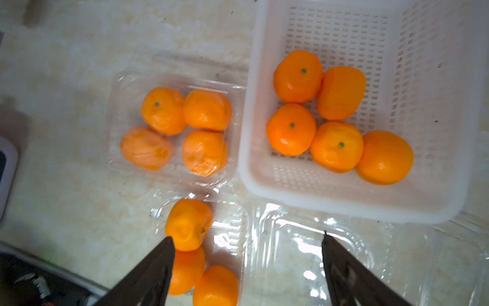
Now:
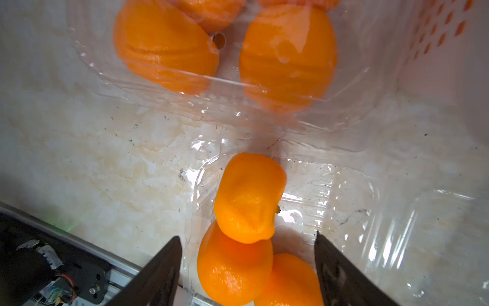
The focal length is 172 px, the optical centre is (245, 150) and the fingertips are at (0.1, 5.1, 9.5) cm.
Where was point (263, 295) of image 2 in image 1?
[197, 289]
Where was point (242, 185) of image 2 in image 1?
[179, 215]
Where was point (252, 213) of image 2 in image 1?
[183, 230]
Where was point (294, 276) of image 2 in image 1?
[218, 277]
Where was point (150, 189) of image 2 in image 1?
[128, 226]
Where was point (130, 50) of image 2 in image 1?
[128, 153]
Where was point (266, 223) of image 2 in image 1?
[190, 236]
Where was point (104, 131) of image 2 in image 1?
[102, 187]
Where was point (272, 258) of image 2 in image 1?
[203, 264]
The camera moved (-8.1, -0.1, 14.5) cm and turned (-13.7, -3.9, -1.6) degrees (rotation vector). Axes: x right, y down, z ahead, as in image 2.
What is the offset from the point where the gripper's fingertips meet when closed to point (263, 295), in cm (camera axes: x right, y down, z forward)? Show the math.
Same point in image 1: (197, 289)
Lens distortion: small
Corrected for the turn = (197, 289) rotated by (13.7, 3.9, 1.6) degrees = (212, 229)
Disparity in y = 229 - 295 = -66 px
Pixels from centre = 229 - 150 = 79 px
Depth = (focal length · move down - pixels from centre · move ahead) / disparity = (172 · (-0.1) - 79 · 14.5) / (-66) = (-17.2 - 1145.5) / (-66) = -1162.7 / (-66) = 17.6 cm
Right of the camera ≈ 1.9 cm
Down from the camera ≈ 13.8 cm
From the fingertips = (right, down, depth) - fingertips = (1.9, 13.8, 17.6) - (0.1, 5.1, 9.5) = (1.8, 8.7, 8.1) cm
Is that point where the fingertips would close? no
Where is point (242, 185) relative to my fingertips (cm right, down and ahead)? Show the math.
Same point in image 1: (179, 215)
Lens distortion: small
Corrected for the turn = (179, 215) rotated by (13.7, 3.9, 1.6) degrees = (194, 169)
Disparity in x = 194 - 242 = -48 px
Pixels from centre = 194 - 245 = -51 px
Depth = (focal length · move right - pixels from centre · move ahead) / disparity = (172 · (-8.1) - (-51) · 14.5) / (-48) = (-1393.2 - (-739.5)) / (-48) = -653.7 / (-48) = 13.6 cm
Right of the camera ≈ -0.3 cm
Down from the camera ≈ 2.5 cm
From the fingertips = (right, down, depth) - fingertips = (-0.3, 2.5, 13.6) - (0.1, 5.1, 9.5) = (-0.4, -2.6, 4.1) cm
Is that point where the fingertips would close? no
